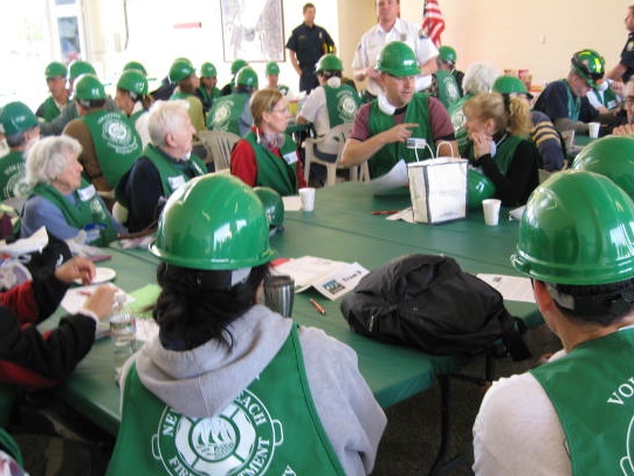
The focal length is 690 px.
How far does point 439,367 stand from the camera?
1.93 meters

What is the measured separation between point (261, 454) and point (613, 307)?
2.43 feet

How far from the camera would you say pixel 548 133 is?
435 cm

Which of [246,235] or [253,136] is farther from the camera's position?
[253,136]

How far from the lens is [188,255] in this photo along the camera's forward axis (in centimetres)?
146

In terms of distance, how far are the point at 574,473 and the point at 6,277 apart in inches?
84.1

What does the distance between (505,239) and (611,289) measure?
1.80 metres

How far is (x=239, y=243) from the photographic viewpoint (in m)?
1.49

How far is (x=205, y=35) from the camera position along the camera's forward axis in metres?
13.8

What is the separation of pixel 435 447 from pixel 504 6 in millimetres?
7832

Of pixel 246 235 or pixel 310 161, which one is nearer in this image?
pixel 246 235

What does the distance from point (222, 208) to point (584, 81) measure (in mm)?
4851

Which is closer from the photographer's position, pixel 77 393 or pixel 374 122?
pixel 77 393

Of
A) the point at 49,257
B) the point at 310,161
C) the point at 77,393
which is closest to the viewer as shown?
the point at 77,393

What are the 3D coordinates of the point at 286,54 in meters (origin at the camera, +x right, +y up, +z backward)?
(-0.56, 3.34, -12.53)

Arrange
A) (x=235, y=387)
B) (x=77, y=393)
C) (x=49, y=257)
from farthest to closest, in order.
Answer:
(x=49, y=257) > (x=77, y=393) > (x=235, y=387)

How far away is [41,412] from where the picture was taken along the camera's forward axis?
7.00 ft

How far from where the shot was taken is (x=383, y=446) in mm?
3009

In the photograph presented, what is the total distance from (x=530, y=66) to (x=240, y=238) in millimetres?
8625

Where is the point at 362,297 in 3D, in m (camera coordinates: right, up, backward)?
(0.14, -0.18, -2.12)

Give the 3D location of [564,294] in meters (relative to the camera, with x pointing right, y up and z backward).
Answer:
(0.47, -0.11, -1.30)

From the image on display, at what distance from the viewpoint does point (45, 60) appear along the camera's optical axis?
14.8m

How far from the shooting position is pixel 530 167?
11.3 feet
